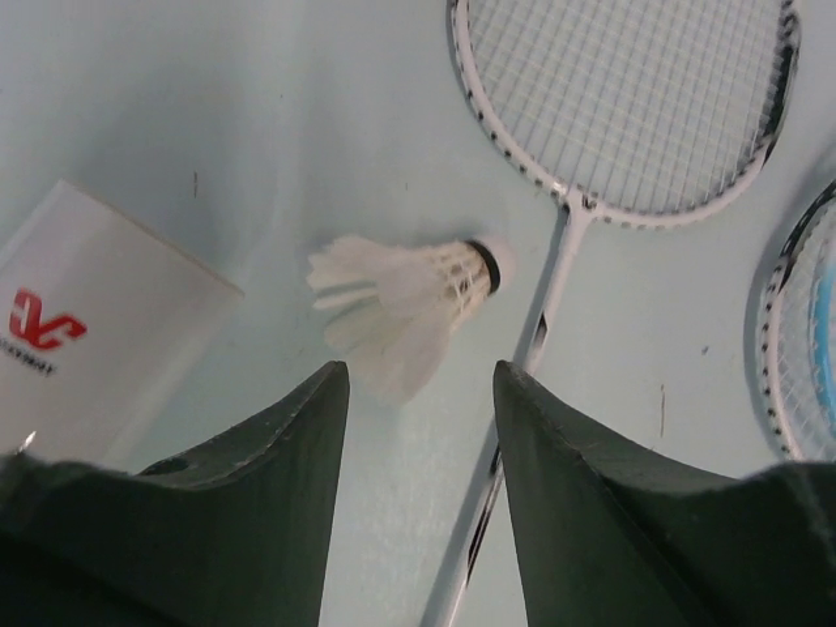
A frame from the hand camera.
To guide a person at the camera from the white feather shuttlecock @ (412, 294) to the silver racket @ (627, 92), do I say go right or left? right
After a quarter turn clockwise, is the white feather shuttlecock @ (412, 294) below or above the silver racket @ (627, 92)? above
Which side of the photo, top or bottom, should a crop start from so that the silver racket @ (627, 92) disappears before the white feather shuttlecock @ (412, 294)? top
